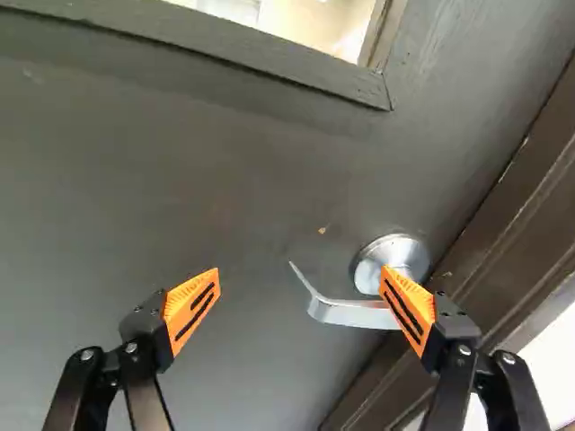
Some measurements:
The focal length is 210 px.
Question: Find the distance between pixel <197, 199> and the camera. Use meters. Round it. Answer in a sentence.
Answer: The camera sees pixel <197, 199> at a depth of 0.18 meters.

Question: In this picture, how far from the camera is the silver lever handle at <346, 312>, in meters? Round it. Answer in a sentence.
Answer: From the viewpoint of this photo, the silver lever handle at <346, 312> is 0.17 meters away.

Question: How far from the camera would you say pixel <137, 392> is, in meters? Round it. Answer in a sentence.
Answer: Pixel <137, 392> lies at roughly 0.08 meters from the camera.

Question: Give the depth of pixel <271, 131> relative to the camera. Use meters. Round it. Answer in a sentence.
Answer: The distance between the lens and pixel <271, 131> is 0.16 meters.

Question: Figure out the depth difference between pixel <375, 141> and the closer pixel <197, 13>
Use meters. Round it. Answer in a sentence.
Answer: Relative to the camera, pixel <375, 141> is deeper than pixel <197, 13> by 0.05 meters.

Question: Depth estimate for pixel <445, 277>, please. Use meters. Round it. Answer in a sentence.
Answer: Pixel <445, 277> sits 0.24 meters from the camera.

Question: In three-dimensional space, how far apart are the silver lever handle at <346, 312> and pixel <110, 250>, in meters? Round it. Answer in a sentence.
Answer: A straight line from the silver lever handle at <346, 312> to pixel <110, 250> would be 0.21 meters long.

